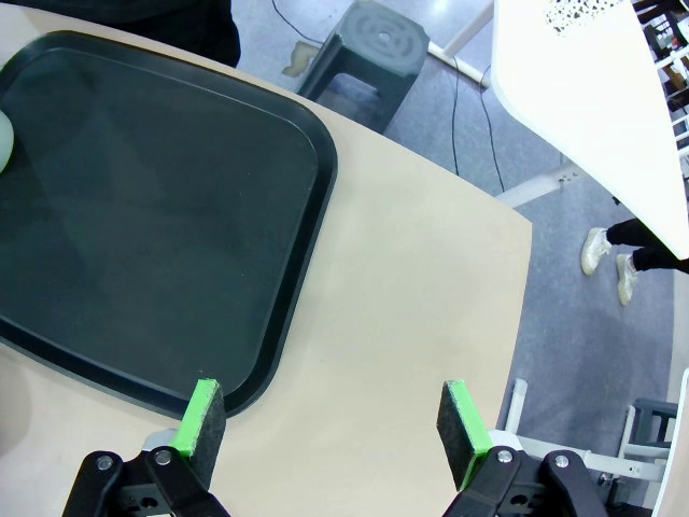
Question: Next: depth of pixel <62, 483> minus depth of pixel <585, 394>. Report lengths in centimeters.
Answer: Around -126.2 centimeters.

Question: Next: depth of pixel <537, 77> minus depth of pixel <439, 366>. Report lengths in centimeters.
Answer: Around 13.4 centimeters.

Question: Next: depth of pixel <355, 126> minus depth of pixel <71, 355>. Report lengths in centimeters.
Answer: Around 11.5 centimeters.

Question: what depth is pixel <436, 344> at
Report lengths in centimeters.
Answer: Around 33.6 centimeters.

